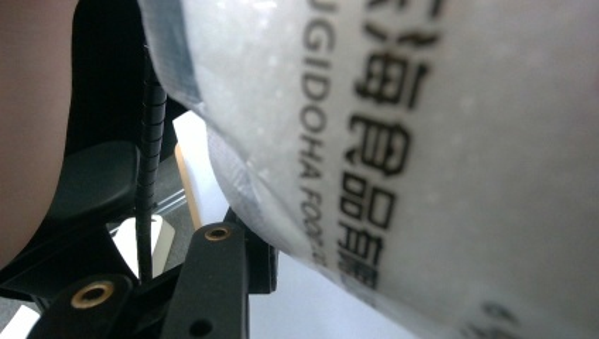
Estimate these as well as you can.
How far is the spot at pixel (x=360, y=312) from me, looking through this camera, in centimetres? Close to 18.1 cm.
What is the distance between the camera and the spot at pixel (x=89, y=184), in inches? Maybe 9.2 in.
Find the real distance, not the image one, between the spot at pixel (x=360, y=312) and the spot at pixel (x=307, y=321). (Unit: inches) Around 1.3 in.
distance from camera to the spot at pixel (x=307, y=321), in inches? 7.4 in from the camera.
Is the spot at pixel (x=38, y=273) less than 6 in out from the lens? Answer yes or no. no
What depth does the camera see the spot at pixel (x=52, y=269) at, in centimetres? About 23.7 cm.
